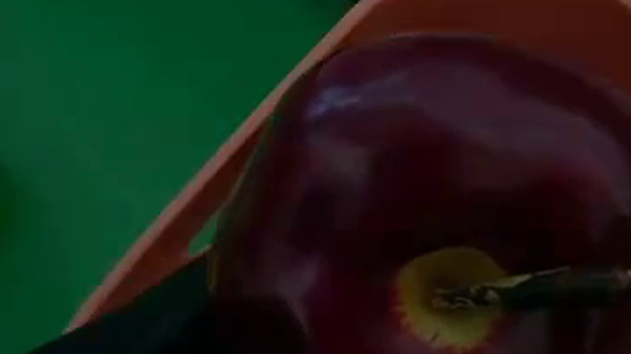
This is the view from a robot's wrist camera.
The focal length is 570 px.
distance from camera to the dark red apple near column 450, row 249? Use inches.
2.7

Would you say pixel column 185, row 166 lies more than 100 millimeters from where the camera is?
Yes.

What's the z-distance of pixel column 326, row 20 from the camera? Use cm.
18.9

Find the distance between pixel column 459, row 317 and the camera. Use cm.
6.9

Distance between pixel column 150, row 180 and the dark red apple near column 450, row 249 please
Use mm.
146

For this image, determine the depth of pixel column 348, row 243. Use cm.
6.7

